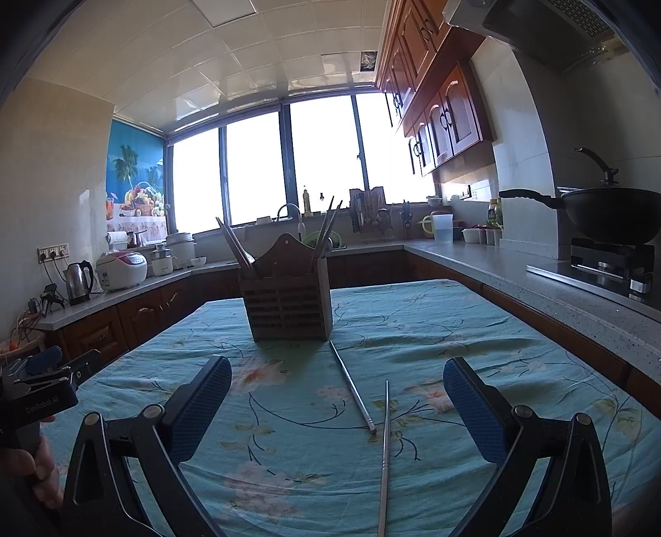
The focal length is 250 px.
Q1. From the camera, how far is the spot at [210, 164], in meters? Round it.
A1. 2.1m

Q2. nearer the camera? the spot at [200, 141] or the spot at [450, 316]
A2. the spot at [450, 316]

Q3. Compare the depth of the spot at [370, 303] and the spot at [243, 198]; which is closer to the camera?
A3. the spot at [370, 303]

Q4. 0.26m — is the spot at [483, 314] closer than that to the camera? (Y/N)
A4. N

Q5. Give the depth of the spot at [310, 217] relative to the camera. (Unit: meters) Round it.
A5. 2.0m

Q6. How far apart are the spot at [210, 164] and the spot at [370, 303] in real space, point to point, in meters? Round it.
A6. 2.4m

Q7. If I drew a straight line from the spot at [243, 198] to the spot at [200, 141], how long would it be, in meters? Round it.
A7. 0.9m

